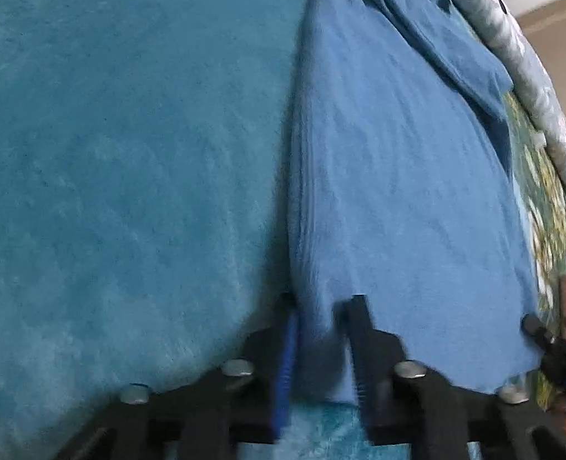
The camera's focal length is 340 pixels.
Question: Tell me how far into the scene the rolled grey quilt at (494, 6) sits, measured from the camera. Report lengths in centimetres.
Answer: Approx. 46.4 cm.

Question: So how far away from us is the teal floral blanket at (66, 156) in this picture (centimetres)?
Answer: Approx. 8.8 cm.

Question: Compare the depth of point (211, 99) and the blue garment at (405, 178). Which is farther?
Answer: The blue garment at (405, 178).

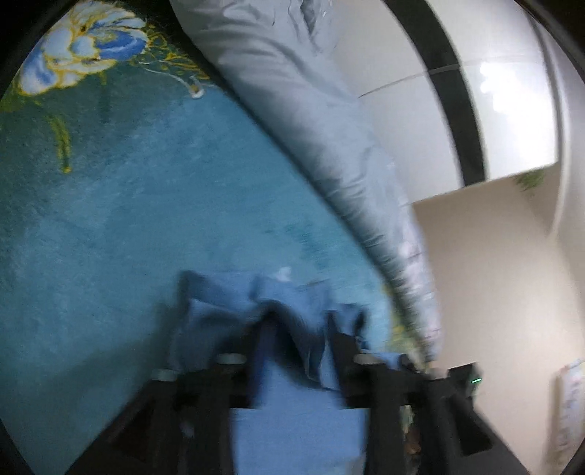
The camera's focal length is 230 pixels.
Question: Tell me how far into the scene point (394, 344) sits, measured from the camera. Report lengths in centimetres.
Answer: Approx. 50.9 cm.

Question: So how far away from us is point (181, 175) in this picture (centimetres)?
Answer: Approx. 14.9 cm.

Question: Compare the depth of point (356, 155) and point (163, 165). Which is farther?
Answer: Point (356, 155).

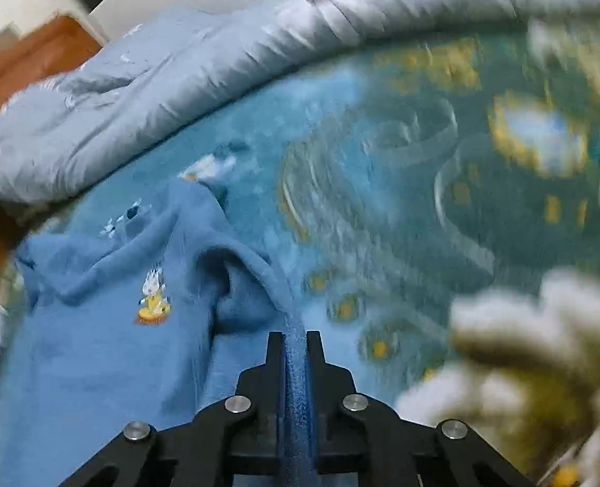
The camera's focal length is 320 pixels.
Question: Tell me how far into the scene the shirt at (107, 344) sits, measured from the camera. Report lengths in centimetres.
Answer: Approx. 23.5 cm.

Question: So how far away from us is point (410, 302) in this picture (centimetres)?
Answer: Approx. 15.2 cm.

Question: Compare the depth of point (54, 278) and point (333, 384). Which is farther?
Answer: Point (54, 278).

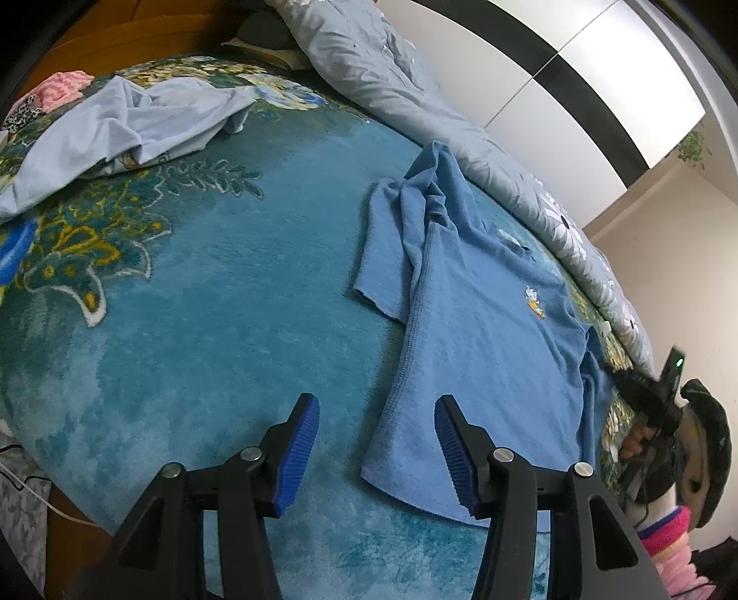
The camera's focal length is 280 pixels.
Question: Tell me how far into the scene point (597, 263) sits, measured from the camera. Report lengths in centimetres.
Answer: Approx. 67.8 cm.

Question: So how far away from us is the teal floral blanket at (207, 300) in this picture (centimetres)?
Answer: Approx. 14.8 cm.

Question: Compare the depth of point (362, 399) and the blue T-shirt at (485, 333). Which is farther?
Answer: The blue T-shirt at (485, 333).

